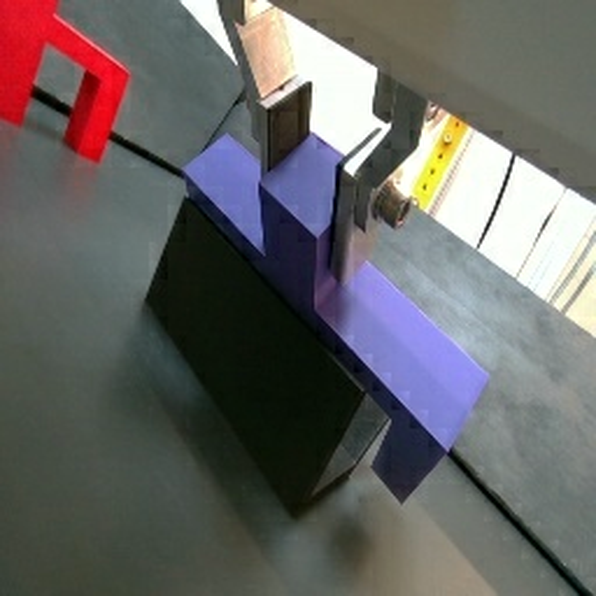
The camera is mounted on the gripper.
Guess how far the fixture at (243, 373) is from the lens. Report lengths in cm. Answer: 16.2 cm
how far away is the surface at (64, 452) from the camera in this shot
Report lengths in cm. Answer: 10.4 cm
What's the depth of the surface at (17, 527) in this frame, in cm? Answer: 8.4 cm
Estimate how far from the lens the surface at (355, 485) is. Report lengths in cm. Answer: 19.1 cm
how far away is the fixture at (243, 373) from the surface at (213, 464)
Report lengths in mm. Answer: 34 mm
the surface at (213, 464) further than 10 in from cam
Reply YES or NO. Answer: NO
